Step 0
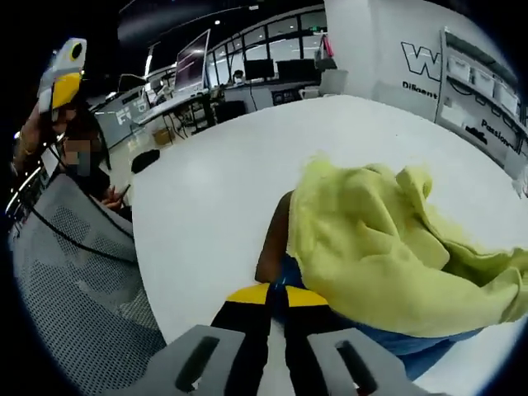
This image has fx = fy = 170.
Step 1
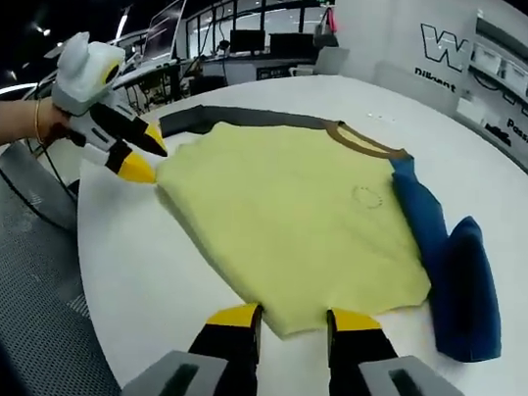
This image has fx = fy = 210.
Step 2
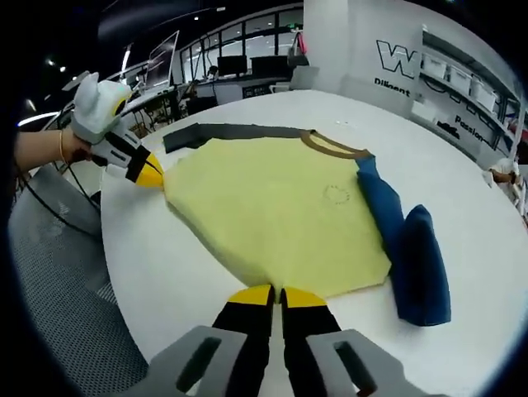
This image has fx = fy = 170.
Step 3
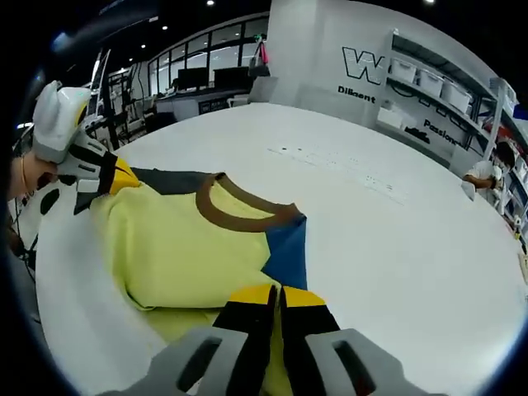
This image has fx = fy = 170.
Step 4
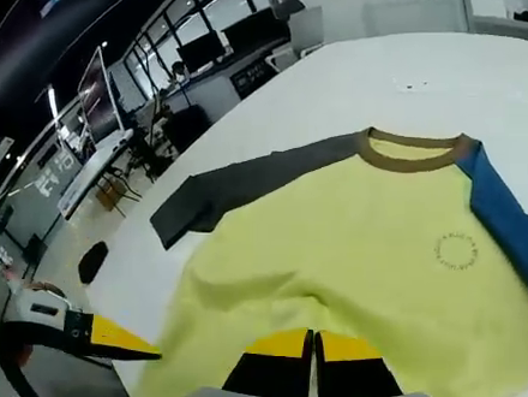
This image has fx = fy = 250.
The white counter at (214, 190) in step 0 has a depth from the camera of 24.9 cm.
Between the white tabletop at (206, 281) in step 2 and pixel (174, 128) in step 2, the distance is 49.9 cm.
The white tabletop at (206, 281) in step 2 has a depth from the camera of 13.6 cm.
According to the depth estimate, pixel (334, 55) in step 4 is 71.9 cm from the camera.
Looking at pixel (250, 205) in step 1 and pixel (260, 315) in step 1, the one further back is pixel (250, 205) in step 1.
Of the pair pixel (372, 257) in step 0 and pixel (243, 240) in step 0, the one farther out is pixel (243, 240) in step 0.
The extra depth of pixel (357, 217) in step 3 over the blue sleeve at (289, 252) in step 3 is 5.4 cm.
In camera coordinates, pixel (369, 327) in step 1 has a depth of 7.5 cm.
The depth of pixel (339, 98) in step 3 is 82.8 cm.
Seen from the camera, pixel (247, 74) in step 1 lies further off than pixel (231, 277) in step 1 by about 182.5 cm.
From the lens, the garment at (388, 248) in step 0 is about 8.6 cm away.
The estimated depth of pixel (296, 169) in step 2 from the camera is 24.6 cm.
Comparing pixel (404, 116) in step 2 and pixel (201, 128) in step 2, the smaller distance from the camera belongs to pixel (201, 128) in step 2.
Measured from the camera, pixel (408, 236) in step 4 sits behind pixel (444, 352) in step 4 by 7.4 cm.
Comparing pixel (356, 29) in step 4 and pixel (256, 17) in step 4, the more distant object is pixel (256, 17) in step 4.
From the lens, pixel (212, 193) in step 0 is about 24.5 cm away.
